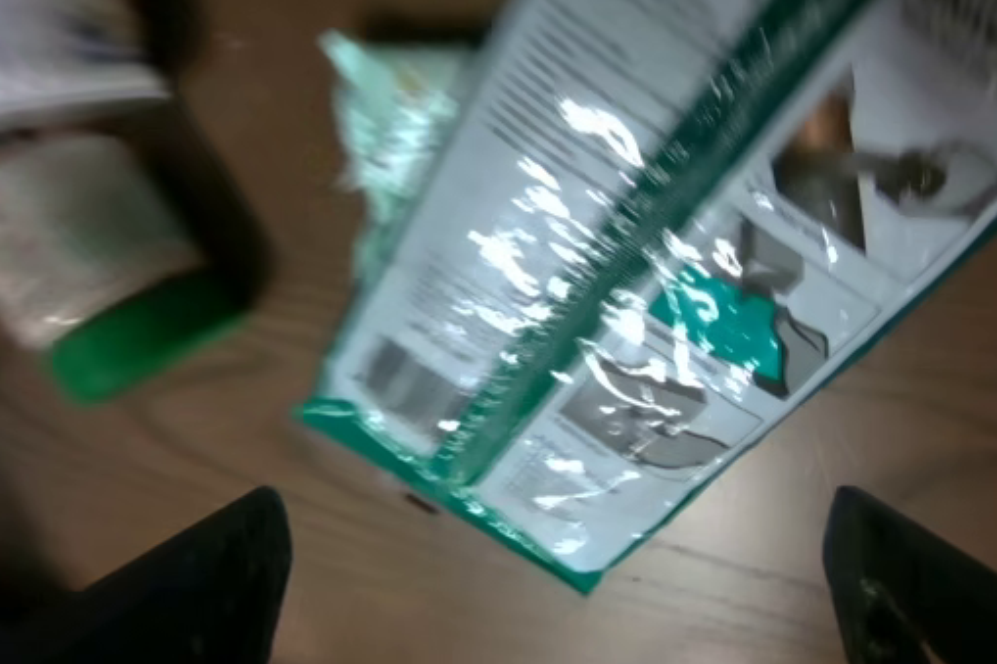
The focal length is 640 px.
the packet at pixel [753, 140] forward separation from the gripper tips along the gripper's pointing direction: 3.4 in.
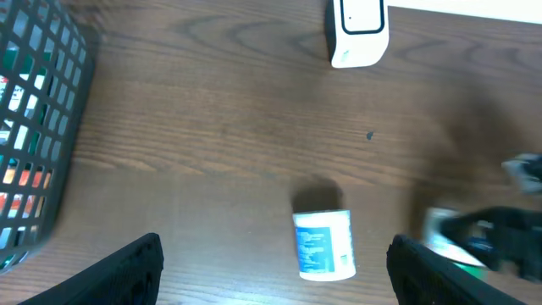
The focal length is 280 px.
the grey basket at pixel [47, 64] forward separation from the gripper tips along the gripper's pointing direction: 10.9 in.
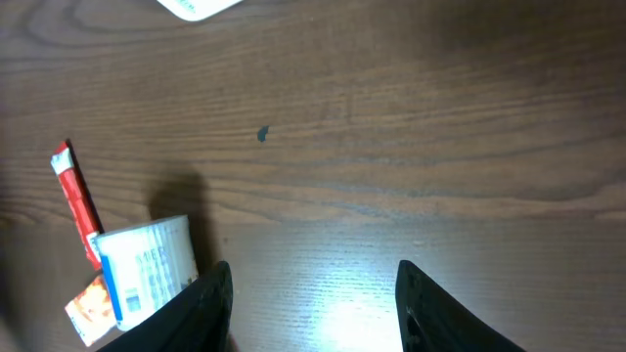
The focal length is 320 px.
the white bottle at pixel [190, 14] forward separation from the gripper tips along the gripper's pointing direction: 10.3 in.
